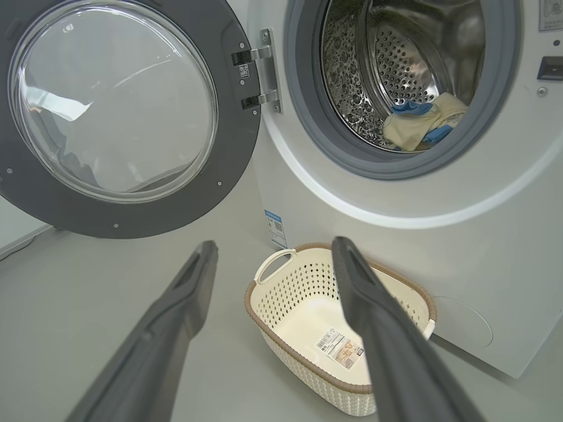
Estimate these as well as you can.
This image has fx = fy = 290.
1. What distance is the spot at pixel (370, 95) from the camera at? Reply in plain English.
The picture puts the spot at pixel (370, 95) at a depth of 22.5 in.
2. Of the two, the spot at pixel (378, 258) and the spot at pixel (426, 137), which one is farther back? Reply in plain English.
Between the spot at pixel (426, 137) and the spot at pixel (378, 258), the one that lies farther from the camera is the spot at pixel (378, 258).
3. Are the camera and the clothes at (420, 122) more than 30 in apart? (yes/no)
no
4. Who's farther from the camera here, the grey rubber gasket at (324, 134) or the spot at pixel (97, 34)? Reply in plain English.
Comparing the grey rubber gasket at (324, 134) with the spot at pixel (97, 34), the object at greater depth is the grey rubber gasket at (324, 134).
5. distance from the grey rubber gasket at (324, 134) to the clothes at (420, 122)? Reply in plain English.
Measured in 3D, the distance from the grey rubber gasket at (324, 134) to the clothes at (420, 122) is 6.1 in.
